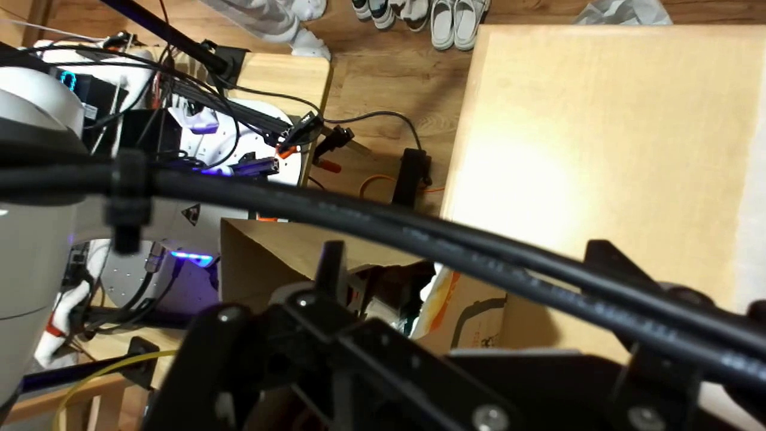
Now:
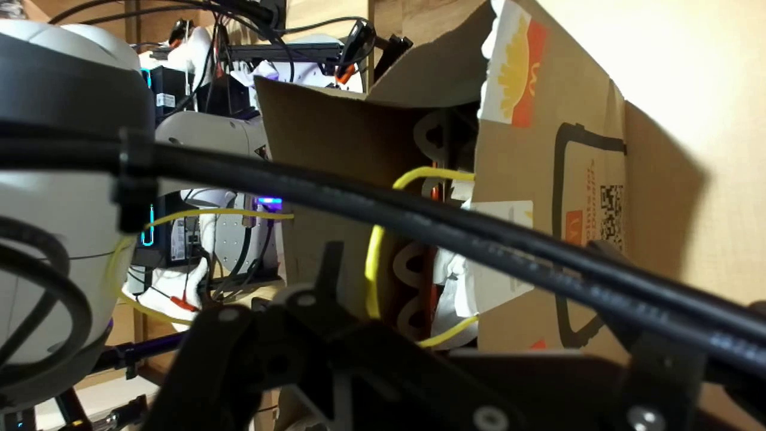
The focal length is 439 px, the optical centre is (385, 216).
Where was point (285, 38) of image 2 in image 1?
[233, 93]
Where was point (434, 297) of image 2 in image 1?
hidden
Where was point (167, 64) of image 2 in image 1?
[98, 73]
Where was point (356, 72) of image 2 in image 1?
[298, 152]
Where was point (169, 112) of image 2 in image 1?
[89, 126]
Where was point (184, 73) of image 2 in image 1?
[115, 87]
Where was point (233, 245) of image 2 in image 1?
[124, 276]
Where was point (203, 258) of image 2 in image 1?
[85, 282]
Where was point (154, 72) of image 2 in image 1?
[81, 78]
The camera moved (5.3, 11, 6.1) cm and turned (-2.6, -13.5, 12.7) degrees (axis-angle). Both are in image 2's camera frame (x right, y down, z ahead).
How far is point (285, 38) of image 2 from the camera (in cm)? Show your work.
Same point in image 1: (233, 93)
Lens distortion: small
With the camera's turn undone = (233, 93) rotated by (2.6, 13.5, -12.7) degrees = (316, 103)
Parallax in y = 103 - 38 = 65 px
Pixels from centre = 103 - 216 = -113 px
Depth = (focal length × move down - pixels from centre × move ahead) / parallax = (439 × 11 - (-113) × 6.1) / 65 = (4829 - (-689.3)) / 65 = 5518.3 / 65 = 84.9 cm
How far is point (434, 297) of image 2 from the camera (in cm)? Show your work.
Same point in image 1: hidden, so can't triangulate
Depth ≈ 44.7 cm
